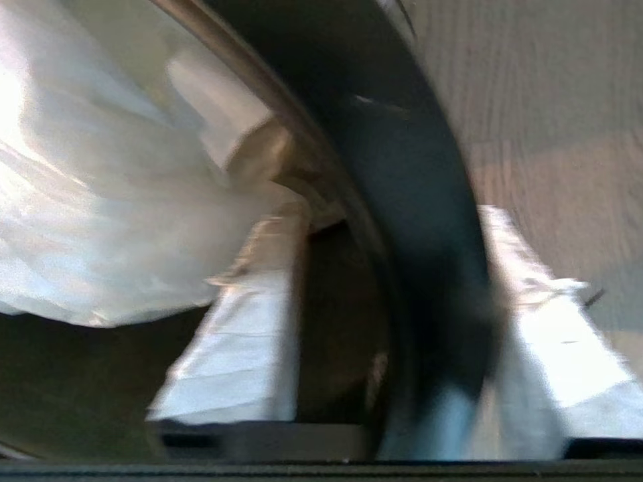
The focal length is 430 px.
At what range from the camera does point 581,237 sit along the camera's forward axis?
42.1cm

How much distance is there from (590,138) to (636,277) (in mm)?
168

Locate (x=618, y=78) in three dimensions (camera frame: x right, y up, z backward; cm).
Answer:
(25.3, 13.9, -35.0)

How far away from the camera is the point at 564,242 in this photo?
1.397ft

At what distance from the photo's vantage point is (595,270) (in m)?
0.433

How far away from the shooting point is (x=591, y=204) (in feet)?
1.326

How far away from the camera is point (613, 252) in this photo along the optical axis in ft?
1.389

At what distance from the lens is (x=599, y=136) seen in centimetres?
37.4

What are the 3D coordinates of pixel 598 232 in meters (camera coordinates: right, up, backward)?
(0.279, 0.008, -0.417)

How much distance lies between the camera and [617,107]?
362 millimetres

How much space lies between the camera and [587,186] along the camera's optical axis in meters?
0.397

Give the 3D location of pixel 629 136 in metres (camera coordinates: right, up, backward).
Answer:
(0.280, 0.095, -0.373)

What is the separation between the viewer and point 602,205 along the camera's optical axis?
40.4cm

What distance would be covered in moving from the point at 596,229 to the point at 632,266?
62 millimetres
